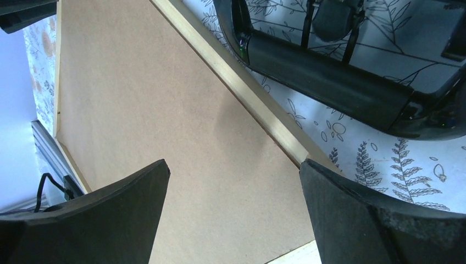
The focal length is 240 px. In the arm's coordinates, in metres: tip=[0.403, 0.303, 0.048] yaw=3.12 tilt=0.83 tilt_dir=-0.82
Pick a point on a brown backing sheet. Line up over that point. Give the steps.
Brown backing sheet: pixel (149, 108)
Where the gripper would land: (259, 149)
Error right in the image: about -0.132 m
Error up in the image: about 0.013 m
Image right, in the arm's axes = (cos(yaw), sin(yaw)) = (cos(3.12), sin(3.12)) = (-1.000, 0.022)
Image up, in the arm's axes = (-sin(yaw), cos(yaw)) = (-0.022, -1.000)
Move = error right * image right + error up * image up = -0.132 * (-1.000, 0.022) + 0.013 * (-0.022, -1.000) = (0.132, -0.016) m
Target = tip + move = (0.403, 0.303) + (0.132, -0.016) = (0.535, 0.287) m
Length of the move = sqrt(0.132^2 + (-0.016)^2) = 0.133 m
Lined up before moving (within 0.02 m)? 0.133 >= 0.02, so no
